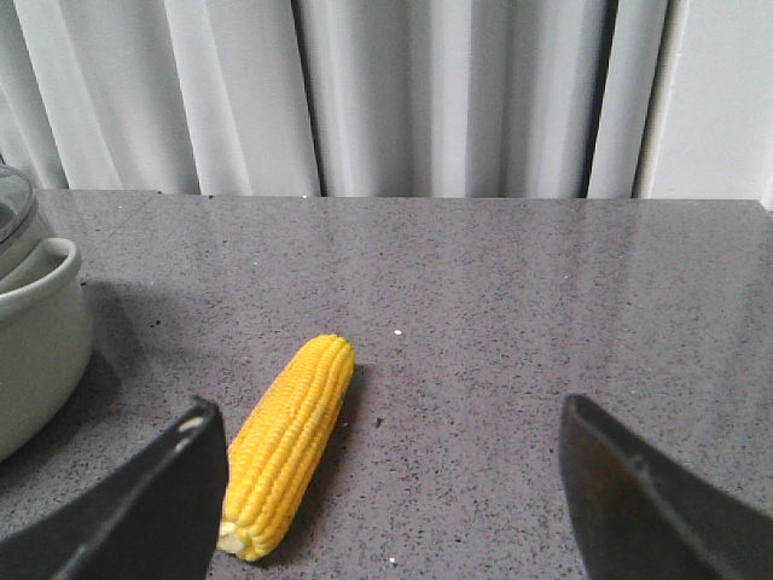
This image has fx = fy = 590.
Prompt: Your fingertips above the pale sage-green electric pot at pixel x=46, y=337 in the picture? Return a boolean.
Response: False.

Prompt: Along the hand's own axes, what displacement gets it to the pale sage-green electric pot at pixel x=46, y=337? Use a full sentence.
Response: It's 219 millimeters left, 101 millimeters down and 251 millimeters forward in the gripper's frame.

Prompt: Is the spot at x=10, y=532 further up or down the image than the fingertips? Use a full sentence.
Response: In the image, the spot at x=10, y=532 appears further down.

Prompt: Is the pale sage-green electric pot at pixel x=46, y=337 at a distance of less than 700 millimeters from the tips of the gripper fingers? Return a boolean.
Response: True

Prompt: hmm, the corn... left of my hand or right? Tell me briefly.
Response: For the corn, it's left.

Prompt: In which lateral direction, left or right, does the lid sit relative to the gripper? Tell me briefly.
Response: Left, as far as I can tell.

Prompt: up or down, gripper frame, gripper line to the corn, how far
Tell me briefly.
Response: I'd say 131 millimeters down.

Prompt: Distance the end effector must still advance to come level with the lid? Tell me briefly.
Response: 311 millimeters forward.

